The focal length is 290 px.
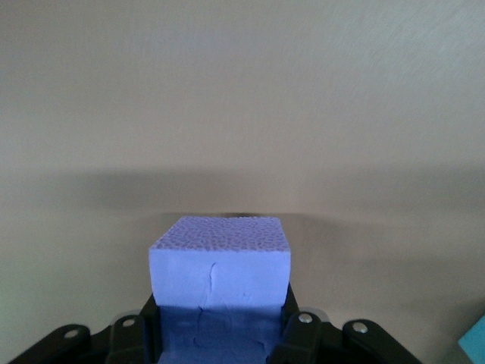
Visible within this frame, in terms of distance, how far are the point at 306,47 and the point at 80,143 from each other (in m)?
0.170

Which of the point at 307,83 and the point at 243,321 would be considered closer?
the point at 243,321

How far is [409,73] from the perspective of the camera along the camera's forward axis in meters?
0.179

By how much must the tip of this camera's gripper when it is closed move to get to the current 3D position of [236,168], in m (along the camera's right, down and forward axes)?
(0.006, -0.070, 0.040)

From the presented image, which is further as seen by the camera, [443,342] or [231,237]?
[443,342]

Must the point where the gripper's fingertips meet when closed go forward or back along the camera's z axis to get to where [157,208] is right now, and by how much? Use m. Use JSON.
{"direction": "forward", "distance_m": 0.053}

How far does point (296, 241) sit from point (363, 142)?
0.271ft

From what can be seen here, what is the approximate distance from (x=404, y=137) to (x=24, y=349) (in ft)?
1.173

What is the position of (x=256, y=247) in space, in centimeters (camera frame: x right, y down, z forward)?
(0.5, 2.7, 12.4)

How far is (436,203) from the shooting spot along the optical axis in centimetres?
19.7

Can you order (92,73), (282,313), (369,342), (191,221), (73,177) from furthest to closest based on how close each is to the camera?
(73,177), (92,73), (191,221), (282,313), (369,342)

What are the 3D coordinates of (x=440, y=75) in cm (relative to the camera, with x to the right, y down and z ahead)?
(11.9, -6.6, 17.7)

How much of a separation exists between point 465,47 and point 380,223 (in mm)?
119

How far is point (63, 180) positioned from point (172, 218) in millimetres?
88

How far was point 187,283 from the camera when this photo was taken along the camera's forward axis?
4.79 inches

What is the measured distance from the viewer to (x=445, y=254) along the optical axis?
0.670 ft

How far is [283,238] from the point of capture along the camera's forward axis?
0.141m

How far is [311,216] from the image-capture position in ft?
0.683

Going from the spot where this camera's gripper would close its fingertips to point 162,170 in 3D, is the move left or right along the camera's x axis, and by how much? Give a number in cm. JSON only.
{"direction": "left", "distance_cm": 4.8}

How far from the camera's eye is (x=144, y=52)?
0.192m

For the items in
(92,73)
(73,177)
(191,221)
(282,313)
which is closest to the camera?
(282,313)

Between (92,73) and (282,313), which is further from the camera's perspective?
(92,73)

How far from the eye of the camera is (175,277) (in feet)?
0.398

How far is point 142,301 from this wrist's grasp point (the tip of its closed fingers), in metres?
0.109

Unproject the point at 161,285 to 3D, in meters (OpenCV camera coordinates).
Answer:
(-0.035, 0.043, 0.123)

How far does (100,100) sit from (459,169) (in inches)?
9.68

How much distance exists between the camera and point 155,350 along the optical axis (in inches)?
4.78
